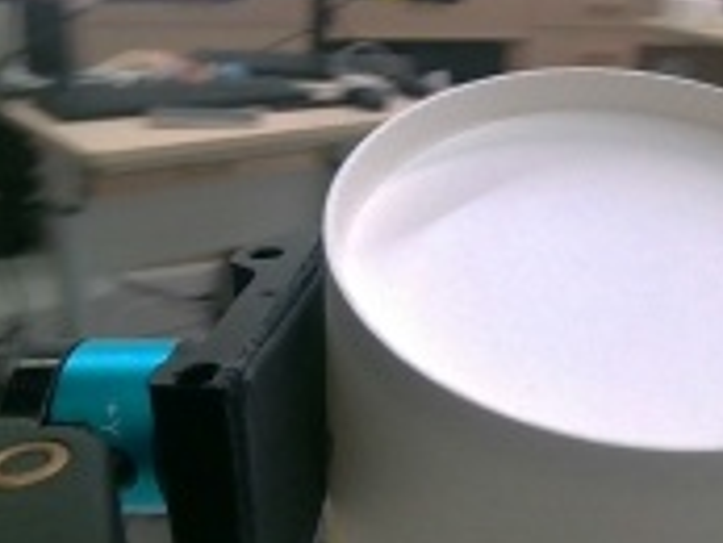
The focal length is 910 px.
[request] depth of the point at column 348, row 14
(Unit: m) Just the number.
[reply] 2.62
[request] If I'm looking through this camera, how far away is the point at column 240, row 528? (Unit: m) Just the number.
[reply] 0.08
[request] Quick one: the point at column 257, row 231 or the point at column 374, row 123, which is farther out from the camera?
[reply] point at column 257, row 231
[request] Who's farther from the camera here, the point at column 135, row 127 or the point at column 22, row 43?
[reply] point at column 22, row 43
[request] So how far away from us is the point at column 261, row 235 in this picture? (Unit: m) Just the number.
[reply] 2.04
